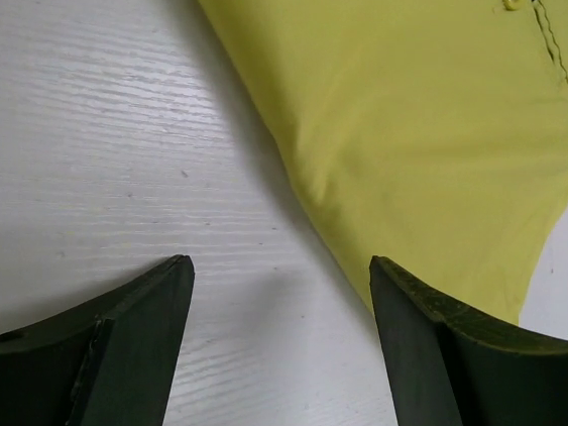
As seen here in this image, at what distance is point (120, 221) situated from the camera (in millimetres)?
139

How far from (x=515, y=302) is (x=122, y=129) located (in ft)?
0.88

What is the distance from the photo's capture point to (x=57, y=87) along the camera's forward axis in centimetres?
12.7

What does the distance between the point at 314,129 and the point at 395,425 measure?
0.577ft

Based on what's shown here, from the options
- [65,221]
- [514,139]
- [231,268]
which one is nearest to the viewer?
[65,221]

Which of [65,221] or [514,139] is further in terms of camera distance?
[514,139]

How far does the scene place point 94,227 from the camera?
135 millimetres

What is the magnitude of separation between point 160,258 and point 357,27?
0.413 feet

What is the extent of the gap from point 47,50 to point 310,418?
0.18 meters

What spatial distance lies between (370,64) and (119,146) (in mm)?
114

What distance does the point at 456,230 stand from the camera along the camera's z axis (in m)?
0.22

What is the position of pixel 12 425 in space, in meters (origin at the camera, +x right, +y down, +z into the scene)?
(-0.041, 0.032, 0.060)

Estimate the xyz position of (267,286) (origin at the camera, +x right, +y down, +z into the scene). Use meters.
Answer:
(-0.007, 0.032, 0.171)

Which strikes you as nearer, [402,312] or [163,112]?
[402,312]

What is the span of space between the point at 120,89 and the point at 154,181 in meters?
0.03

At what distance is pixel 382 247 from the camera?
0.19 meters

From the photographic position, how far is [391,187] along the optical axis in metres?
0.19

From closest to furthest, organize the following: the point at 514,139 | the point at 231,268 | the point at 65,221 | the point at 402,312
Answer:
1. the point at 402,312
2. the point at 65,221
3. the point at 231,268
4. the point at 514,139

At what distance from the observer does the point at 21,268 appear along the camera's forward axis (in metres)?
0.13

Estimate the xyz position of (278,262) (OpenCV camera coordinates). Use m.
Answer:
(-0.002, 0.022, 0.174)

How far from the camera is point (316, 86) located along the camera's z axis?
0.15 metres

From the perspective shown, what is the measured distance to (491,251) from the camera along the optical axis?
0.804 ft
